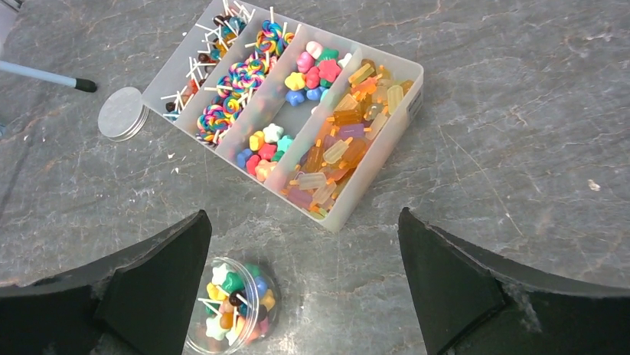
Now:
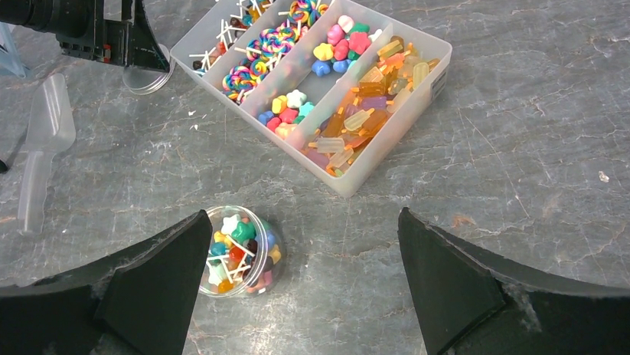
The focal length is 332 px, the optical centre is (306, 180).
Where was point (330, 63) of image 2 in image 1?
[303, 91]
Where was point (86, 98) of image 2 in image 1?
[64, 149]
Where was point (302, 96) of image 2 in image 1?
[279, 129]
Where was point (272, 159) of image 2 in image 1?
[257, 197]
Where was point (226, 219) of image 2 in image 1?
[215, 269]
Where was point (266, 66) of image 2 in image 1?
[239, 103]
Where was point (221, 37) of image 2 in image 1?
[191, 75]
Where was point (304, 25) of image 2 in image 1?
[272, 55]
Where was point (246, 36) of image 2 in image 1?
[215, 73]
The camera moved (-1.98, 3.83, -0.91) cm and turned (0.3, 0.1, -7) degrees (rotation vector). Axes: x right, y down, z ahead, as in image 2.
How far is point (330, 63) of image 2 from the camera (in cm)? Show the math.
Same point in image 1: (303, 91)
Lens distortion: small
Corrected for the turn = (303, 91) rotated by (-0.3, -0.1, 7) degrees = (313, 93)
Parallax in y = 93 - 63 = 30 px
Pixels from centre = 93 - 180 = -87 px
Depth = (focal length · move down - pixels from centre · move ahead) / parallax = (332 · 3.83 - (-87) · (-0.91)) / 30 = (1271.56 - 79.17) / 30 = 1192.39 / 30 = 39.7 cm
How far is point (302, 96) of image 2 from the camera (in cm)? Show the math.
Same point in image 1: (279, 129)
Lens distortion: small
Corrected for the turn = (279, 129) rotated by (-0.3, -0.1, 7) degrees = (285, 128)
Parallax in y = 128 - 96 = 32 px
Pixels from centre = 128 - 180 = -52 px
Depth = (focal length · move down - pixels from centre · move ahead) / parallax = (332 · 3.83 - (-52) · (-0.91)) / 32 = (1271.56 - 47.32) / 32 = 1224.24 / 32 = 38.3 cm
